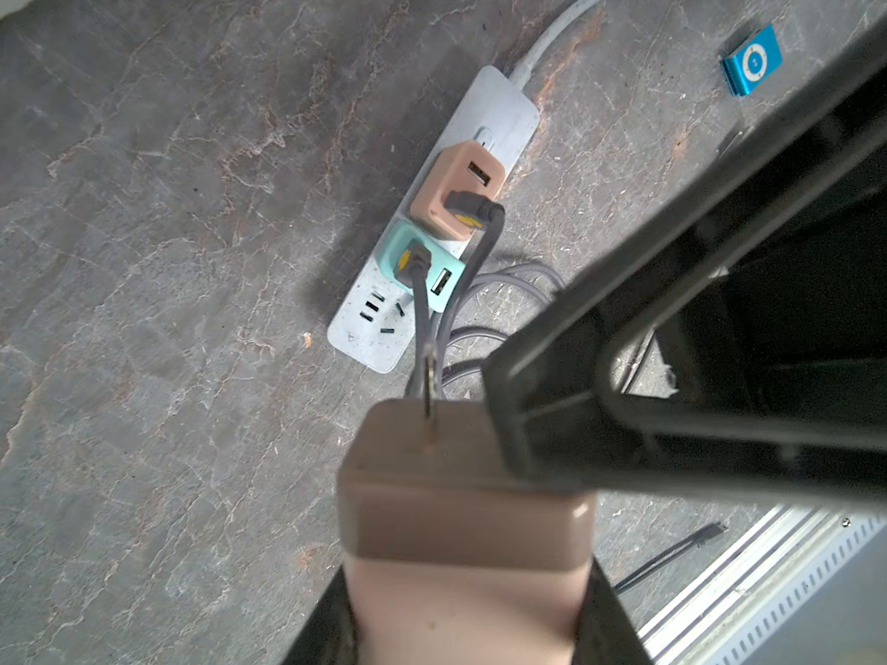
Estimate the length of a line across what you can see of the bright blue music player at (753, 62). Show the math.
True size ≈ 4.3 cm
Opposite edges: (728, 82), (778, 44)
Size in the image = √((778 - 728)² + (82 - 44)²) = 63 px
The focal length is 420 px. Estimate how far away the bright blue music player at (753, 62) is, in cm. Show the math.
Depth = focal length · true size / size in the image = 420 · 4.3 / 63 = 28.7 cm
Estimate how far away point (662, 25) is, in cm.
28.7
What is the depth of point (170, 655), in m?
0.27
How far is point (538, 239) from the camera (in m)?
0.29
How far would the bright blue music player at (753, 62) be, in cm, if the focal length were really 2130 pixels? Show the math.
Depth = focal length · true size / size in the image = 2130 · 4.3 / 63 = 145.4 cm
